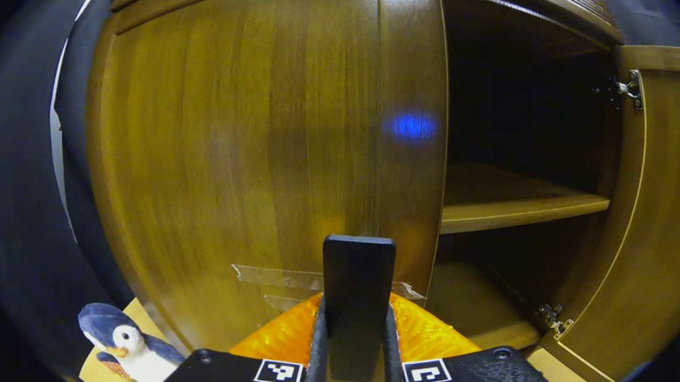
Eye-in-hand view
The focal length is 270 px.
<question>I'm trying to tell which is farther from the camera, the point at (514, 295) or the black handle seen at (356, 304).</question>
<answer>The point at (514, 295)</answer>
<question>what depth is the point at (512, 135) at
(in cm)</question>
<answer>37.4 cm</answer>
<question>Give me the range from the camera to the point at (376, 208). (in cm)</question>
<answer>13.1 cm</answer>
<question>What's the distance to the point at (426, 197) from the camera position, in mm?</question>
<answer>127 mm</answer>
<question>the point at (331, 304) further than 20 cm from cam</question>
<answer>No</answer>
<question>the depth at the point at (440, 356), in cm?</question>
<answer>7.0 cm</answer>
